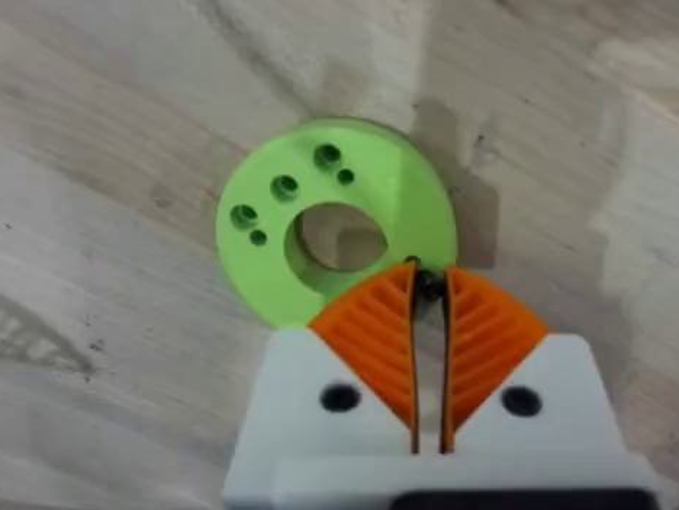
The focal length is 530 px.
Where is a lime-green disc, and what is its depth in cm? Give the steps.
Pixel: (340, 160)
Edge pixels: (221, 257), (434, 173)
Span in the image = sqrt((434 - 221)^2 + (257 - 173)^2) = 229 px
Physical span ≈ 9.0 cm
Depth = focal length * physical span / span in the image = 530 * 9.0 / 229 = 20.8 cm
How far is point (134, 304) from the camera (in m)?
0.234
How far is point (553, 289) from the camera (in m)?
0.227
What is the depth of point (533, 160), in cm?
20.7
